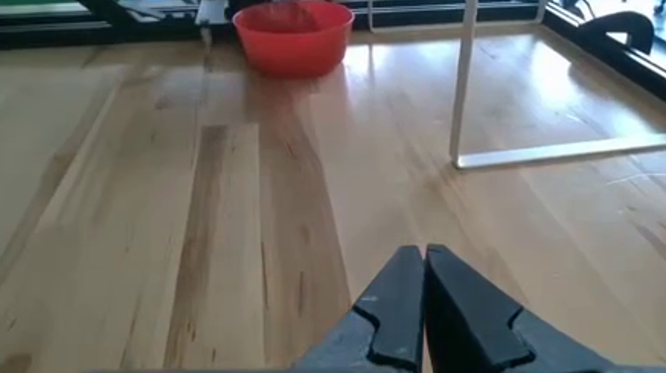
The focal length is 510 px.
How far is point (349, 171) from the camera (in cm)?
35.5
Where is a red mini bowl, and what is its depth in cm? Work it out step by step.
Position in the image: (294, 40)
Edges: (241, 39), (348, 39)
Size in the image = 348 - 241 = 107 px
Real size: about 10.0 cm
Distance from the camera = focal length * real size / size in the image = 510 * 10.0 / 107 = 47.7 cm
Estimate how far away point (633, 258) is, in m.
0.28
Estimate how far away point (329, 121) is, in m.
0.42
